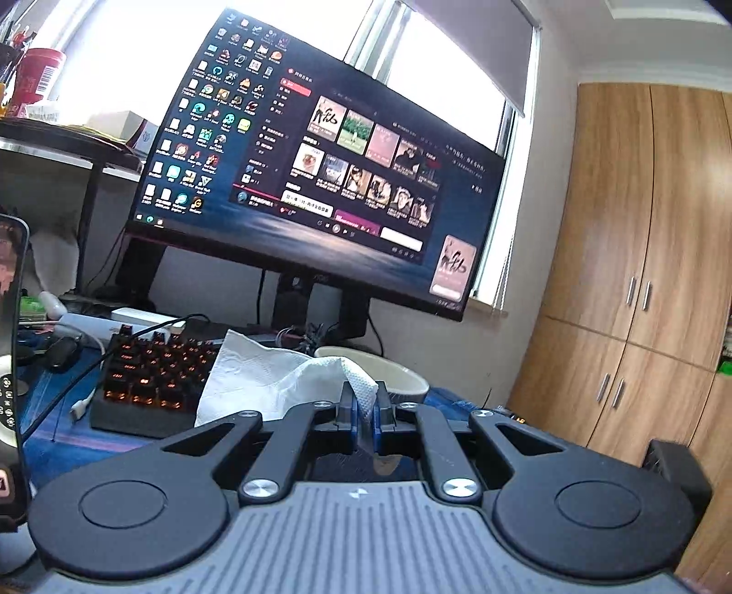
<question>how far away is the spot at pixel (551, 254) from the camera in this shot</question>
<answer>It's 1300 millimeters away.</answer>
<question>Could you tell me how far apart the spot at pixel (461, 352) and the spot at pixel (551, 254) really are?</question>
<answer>Roughly 663 millimeters in a straight line.</answer>
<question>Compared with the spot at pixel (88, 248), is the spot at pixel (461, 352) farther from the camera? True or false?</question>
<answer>True.</answer>
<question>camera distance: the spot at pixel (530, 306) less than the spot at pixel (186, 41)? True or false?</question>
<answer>False.</answer>
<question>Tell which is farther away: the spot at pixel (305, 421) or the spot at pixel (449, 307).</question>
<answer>The spot at pixel (449, 307) is further away.</answer>
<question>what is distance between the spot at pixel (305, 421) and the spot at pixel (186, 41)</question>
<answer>~782 millimeters</answer>
